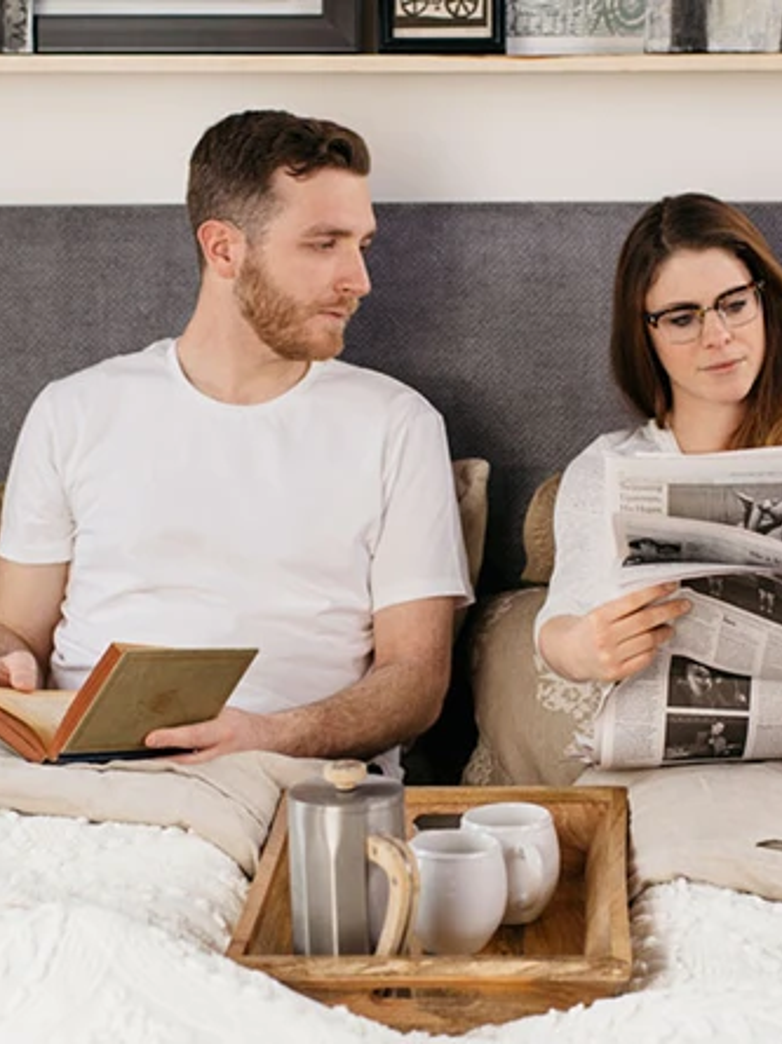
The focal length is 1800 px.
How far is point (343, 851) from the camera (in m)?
1.43
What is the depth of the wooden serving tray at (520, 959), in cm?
139.8
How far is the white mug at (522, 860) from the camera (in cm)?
159.3
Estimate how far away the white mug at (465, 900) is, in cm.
148.9
